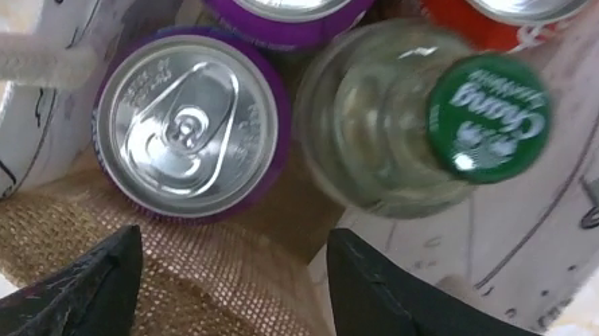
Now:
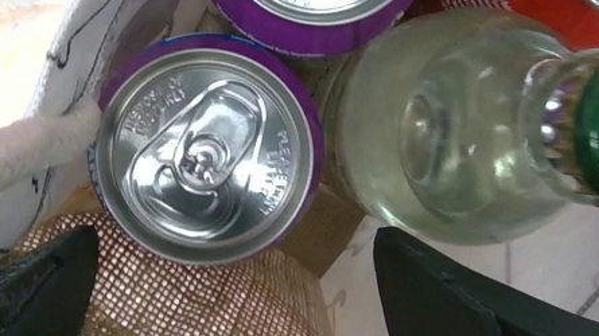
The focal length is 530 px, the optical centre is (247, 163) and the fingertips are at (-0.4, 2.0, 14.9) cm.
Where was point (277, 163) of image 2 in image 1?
[248, 132]
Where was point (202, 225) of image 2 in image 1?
[185, 184]
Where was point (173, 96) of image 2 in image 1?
[162, 76]
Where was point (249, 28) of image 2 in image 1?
[233, 24]
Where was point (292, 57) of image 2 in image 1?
[269, 48]
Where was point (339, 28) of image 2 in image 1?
[308, 24]
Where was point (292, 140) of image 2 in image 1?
[260, 114]
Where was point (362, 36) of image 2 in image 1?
[327, 32]
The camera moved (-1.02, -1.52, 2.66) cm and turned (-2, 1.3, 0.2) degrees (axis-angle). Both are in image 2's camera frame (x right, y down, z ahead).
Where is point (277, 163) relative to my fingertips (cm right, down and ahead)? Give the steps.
In image 1: (248, 132)
Lens distortion: small
With the camera's turn undone = (248, 132) rotated by (2, -1.3, -0.2) degrees = (236, 113)
Disparity in y = 113 - 163 = -50 px
Pixels from centre = 113 - 163 = -50 px
Depth = (focal length * move down - pixels from centre * move ahead) / disparity = (530 * (-1.52) - (-50) * 2.66) / (-50) = (-805.6 - (-133)) / (-50) = -672.6 / (-50) = 13.5 cm
Right of the camera = (x - centre x) * depth / focal length = (277 - 247) * 13.5 / 530 = 0.8 cm
Down from the camera = (y - centre y) * depth / focal length = (163 - 163) * 13.5 / 530 = 0.0 cm
From the fingertips = (right, down, depth) - fingertips = (0.8, 0.0, 13.5) - (-0.4, 2.0, 14.9) = (1.2, -2.0, -1.4) cm
Would the fingertips close on that exact spot? no
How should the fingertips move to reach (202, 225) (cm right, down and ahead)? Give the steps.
In image 1: (185, 184)
Lens distortion: small
With the camera's turn undone = (185, 184) rotated by (2, -1.3, -0.2) degrees = (173, 166)
Disparity in y = 166 - 225 = -59 px
Pixels from centre = 166 - 163 = 3 px
Depth = (focal length * move down - pixels from centre * move ahead) / disparity = (530 * (-1.52) - 3 * 2.66) / (-59) = (-805.6 - 7.98) / (-59) = -813.58 / (-59) = 13.8 cm
Right of the camera = (x - centre x) * depth / focal length = (202 - 247) * 13.8 / 530 = -1.2 cm
Down from the camera = (y - centre y) * depth / focal length = (225 - 163) * 13.8 / 530 = 1.6 cm
From the fingertips = (right, down, depth) - fingertips = (-1.2, 1.6, 13.8) - (-0.4, 2.0, 14.9) = (-0.8, -0.4, -1.1) cm
Would the fingertips close on that exact spot? maybe
